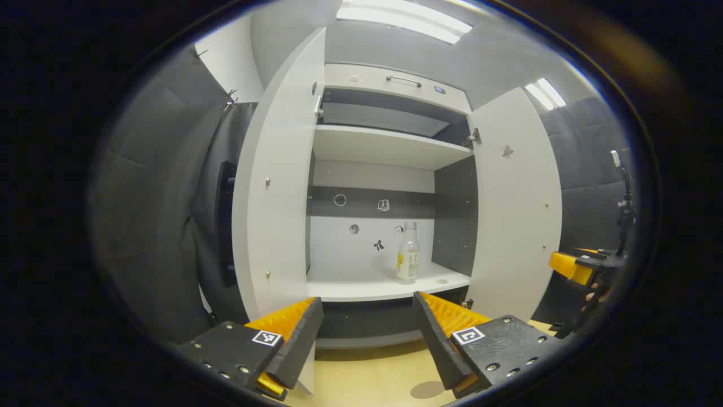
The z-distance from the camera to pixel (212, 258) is 25.1 inches.
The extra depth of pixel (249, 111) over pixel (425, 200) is 6.6 inches.
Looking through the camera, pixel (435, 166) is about 26.0 inches away.
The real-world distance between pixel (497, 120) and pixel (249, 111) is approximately 52.3 inches.
